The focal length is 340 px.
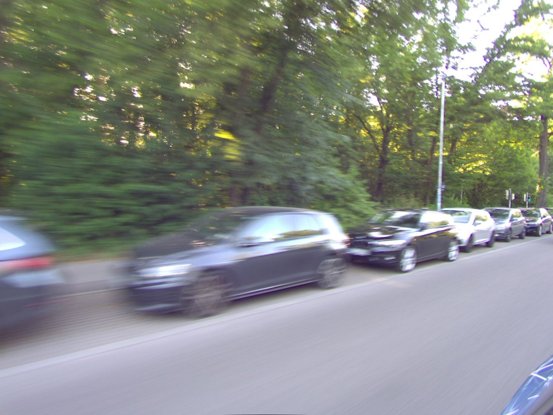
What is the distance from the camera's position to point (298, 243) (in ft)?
18.8

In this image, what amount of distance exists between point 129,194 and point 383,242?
6341 millimetres

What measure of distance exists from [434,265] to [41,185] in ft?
31.7

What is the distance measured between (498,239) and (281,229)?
14.0 metres

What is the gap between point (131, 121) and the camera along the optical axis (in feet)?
31.7

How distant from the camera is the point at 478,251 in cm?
1157

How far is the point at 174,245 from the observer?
483 centimetres

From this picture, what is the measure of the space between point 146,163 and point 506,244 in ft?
44.8

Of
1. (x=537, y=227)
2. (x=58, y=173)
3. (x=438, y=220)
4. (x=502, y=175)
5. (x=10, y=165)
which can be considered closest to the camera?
(x=58, y=173)

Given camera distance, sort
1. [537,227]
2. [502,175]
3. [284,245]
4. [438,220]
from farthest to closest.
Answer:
[502,175] → [537,227] → [438,220] → [284,245]

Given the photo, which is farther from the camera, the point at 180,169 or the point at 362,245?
the point at 180,169

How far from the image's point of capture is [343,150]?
89.9 feet

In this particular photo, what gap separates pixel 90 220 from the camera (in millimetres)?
8053

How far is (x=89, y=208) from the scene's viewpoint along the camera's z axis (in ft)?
25.7

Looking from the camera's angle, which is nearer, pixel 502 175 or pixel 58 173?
pixel 58 173

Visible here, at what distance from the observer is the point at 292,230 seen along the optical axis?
5.77 m

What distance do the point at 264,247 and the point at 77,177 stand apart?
545cm

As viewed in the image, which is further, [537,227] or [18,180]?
[537,227]

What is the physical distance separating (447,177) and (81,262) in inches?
817

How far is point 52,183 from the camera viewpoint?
26.3ft

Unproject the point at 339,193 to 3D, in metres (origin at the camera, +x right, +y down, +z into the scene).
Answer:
(2.66, -0.58, 14.64)

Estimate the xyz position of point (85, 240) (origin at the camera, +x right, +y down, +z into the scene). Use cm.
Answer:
(-471, 77, 834)

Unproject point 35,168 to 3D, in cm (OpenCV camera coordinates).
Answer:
(-559, -87, 778)
